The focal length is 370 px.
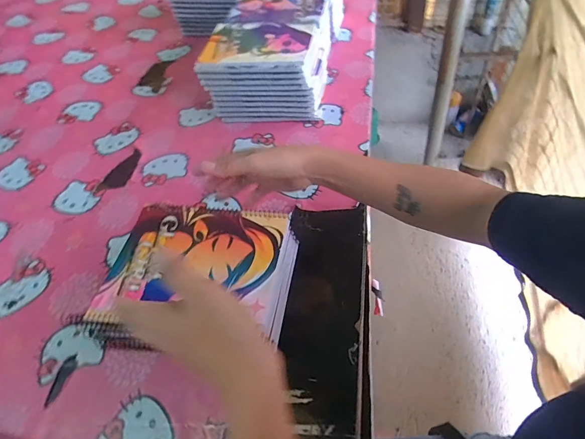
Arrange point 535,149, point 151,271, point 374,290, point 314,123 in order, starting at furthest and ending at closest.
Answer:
point 535,149, point 314,123, point 374,290, point 151,271

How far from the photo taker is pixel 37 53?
107.1 centimetres

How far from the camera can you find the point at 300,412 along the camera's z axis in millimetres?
425

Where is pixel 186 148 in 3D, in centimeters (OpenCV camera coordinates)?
(-19.4, -13.5, 74.4)

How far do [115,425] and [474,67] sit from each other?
2136 mm

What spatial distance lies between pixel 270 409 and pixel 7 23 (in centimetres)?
144.1

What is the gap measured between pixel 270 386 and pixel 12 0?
1561mm

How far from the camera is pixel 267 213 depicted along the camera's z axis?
0.49m

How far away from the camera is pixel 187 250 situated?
47.8cm

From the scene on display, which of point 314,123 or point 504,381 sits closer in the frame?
point 314,123

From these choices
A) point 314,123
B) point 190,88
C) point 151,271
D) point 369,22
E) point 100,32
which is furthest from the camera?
point 100,32

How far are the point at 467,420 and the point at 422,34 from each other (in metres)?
1.68

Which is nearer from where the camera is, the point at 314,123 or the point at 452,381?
the point at 314,123

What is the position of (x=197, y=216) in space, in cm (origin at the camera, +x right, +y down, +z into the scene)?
(-11.8, -0.4, 50.4)

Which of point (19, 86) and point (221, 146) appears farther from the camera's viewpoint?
point (19, 86)

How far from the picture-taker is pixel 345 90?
30.72 inches

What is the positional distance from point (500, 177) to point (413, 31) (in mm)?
831

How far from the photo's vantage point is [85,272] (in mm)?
600

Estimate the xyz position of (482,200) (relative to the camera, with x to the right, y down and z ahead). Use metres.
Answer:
(0.224, -0.023, 0.406)

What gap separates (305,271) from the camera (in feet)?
1.74

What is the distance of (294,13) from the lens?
77.6cm

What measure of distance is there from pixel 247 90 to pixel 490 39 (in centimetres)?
155.4

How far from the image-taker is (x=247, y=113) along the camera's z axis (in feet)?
2.45
